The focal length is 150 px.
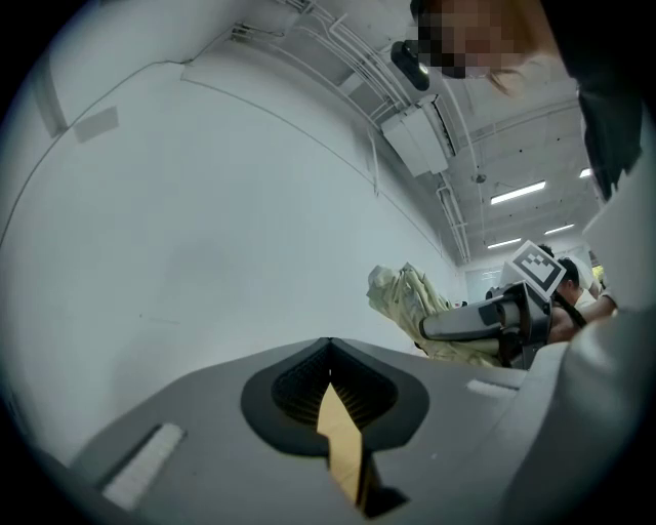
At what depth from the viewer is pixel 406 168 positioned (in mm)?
2058

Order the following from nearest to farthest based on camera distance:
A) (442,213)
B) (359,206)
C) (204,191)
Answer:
(204,191) → (359,206) → (442,213)

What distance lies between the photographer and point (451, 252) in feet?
13.469

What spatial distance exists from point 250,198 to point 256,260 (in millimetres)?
250

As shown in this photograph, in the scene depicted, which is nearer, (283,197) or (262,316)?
(262,316)

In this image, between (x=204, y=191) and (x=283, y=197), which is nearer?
(x=204, y=191)

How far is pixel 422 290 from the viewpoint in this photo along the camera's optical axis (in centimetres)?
15.8

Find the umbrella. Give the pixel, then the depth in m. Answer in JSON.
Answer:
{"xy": [416, 304], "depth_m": 0.158}

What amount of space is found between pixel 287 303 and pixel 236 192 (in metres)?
0.464

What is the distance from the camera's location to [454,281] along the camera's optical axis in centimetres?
357.4

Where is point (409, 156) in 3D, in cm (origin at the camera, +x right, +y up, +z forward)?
(99.9, 127.4, 153.5)

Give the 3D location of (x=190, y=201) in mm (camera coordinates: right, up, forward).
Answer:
(-456, 199, 397)

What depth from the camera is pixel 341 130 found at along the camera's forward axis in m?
1.145

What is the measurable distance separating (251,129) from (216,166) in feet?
1.016

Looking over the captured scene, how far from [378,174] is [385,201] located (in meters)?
0.329

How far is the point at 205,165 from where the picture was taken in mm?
436

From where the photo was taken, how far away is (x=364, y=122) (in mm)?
1387

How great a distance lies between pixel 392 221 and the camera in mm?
1317
